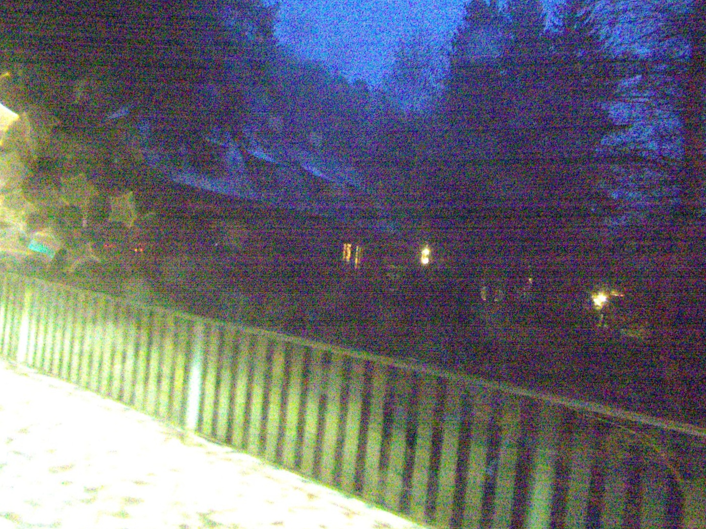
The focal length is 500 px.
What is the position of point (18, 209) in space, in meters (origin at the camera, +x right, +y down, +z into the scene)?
(-7.10, -1.11, 10.18)

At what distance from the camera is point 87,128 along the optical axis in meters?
10.5

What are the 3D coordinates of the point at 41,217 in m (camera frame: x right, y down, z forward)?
(-6.93, -1.00, 10.72)

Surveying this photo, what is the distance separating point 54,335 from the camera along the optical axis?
991 centimetres

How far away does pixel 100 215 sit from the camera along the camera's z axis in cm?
942

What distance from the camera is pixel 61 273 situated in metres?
10.2

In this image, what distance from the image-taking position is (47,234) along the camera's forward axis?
1011 cm

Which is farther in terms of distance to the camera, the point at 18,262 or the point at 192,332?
the point at 192,332

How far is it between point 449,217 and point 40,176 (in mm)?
16225

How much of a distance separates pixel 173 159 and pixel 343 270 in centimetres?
675

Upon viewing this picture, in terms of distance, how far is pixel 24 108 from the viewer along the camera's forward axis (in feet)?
40.1

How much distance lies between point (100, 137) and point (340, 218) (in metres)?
7.71

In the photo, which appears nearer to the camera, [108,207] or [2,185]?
[108,207]

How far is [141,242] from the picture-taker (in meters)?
19.3

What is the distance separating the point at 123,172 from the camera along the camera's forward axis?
9341mm

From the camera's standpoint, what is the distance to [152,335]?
12499mm

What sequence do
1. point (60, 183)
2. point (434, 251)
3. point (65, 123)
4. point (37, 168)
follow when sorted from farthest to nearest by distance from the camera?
point (434, 251)
point (37, 168)
point (65, 123)
point (60, 183)

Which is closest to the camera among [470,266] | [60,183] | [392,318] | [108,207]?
[108,207]

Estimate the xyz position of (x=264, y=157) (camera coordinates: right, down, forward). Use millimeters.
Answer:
(-4363, -5061, 24500)

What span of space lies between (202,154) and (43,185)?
4.10 m

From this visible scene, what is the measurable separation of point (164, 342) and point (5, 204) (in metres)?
4.43

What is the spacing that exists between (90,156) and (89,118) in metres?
3.85

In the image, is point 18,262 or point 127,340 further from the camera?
point 127,340
